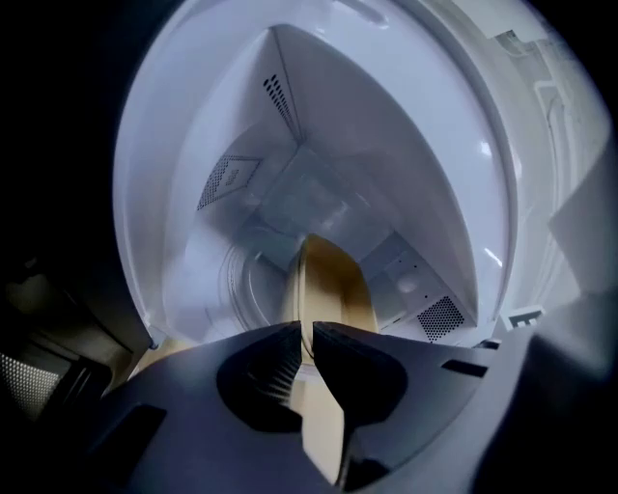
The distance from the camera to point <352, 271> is 0.238 m.
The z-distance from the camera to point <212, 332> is 0.117 m.
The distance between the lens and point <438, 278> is 0.199 m.
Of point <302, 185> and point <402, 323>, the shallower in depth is point <402, 323>.
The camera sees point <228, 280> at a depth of 0.171 m.
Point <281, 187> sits 0.296 m from the camera.
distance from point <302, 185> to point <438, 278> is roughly 0.315 m
